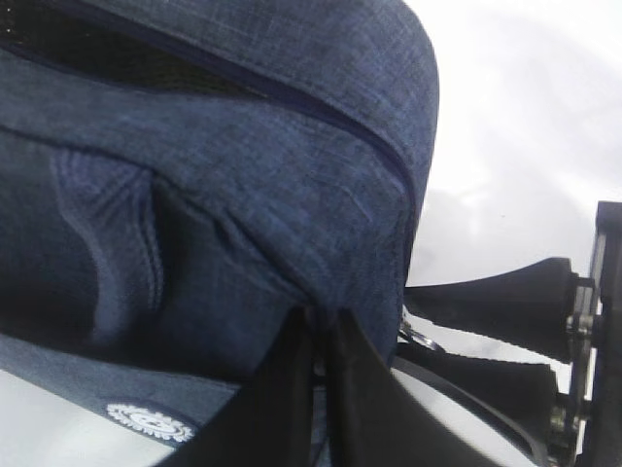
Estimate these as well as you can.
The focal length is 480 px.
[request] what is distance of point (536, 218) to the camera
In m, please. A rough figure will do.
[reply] 0.26
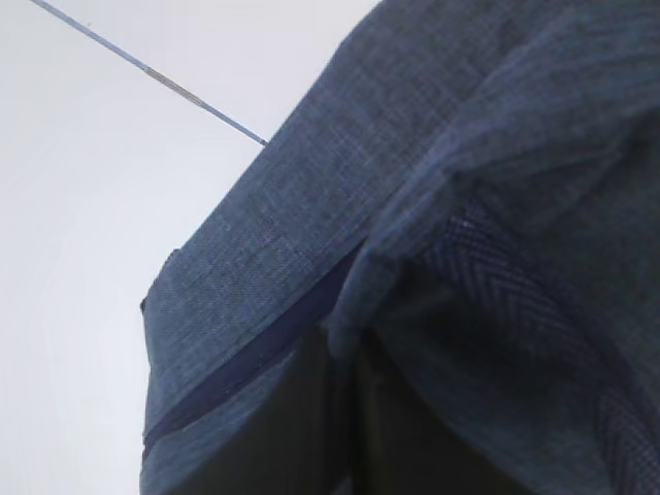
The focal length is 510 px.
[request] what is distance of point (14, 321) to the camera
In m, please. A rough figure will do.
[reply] 0.32
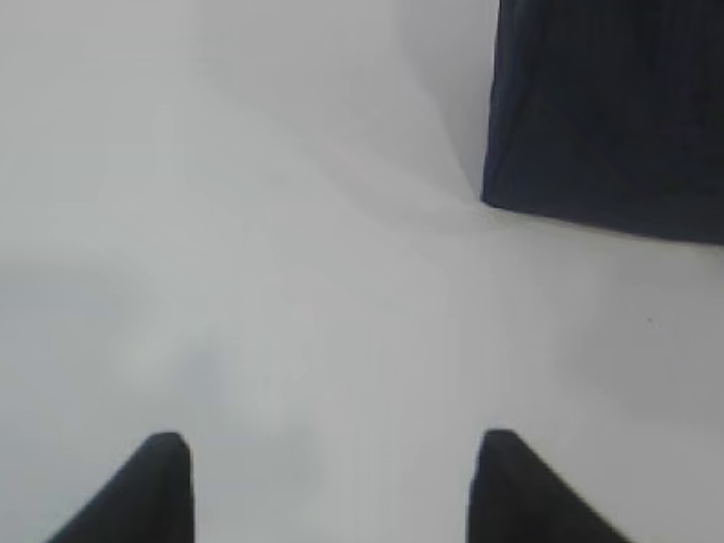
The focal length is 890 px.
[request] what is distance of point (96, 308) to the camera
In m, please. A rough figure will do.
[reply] 0.37
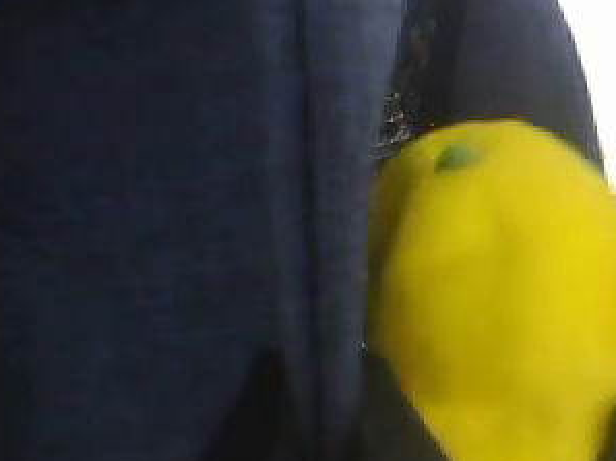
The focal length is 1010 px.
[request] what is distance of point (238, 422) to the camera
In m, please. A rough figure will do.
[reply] 0.10
